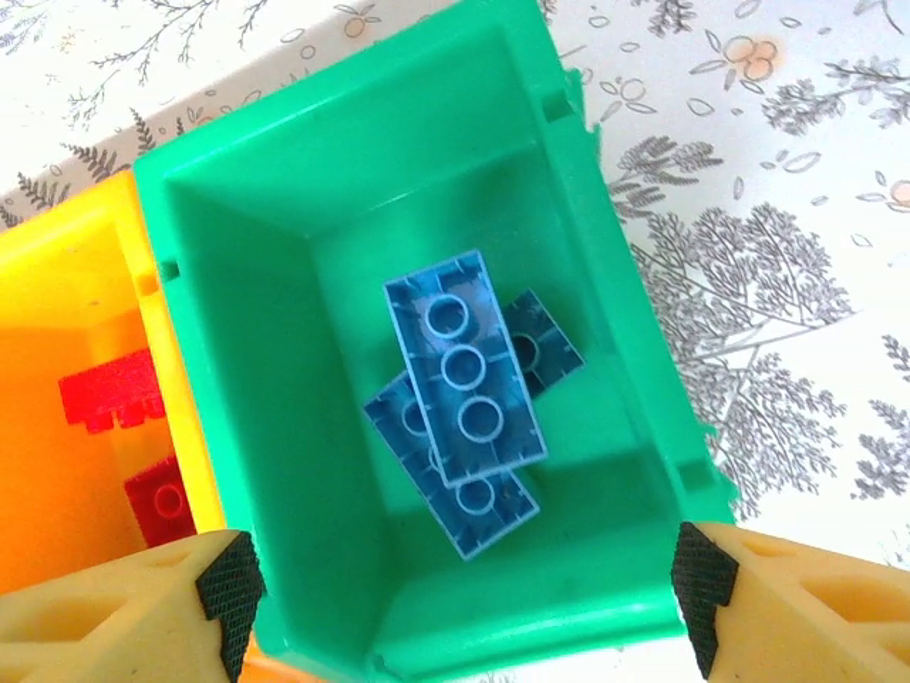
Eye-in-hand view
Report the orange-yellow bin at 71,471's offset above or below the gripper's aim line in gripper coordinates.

It's 7.0 centimetres down in the gripper's frame.

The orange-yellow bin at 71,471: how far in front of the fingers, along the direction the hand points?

Around 11.1 centimetres to go.

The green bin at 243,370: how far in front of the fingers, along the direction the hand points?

Around 7.1 centimetres to go.

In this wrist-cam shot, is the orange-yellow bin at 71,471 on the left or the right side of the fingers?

Confirmed: left.

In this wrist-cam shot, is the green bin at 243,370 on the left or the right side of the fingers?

Pretty sure it's left.

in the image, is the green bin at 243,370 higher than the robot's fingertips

Yes.

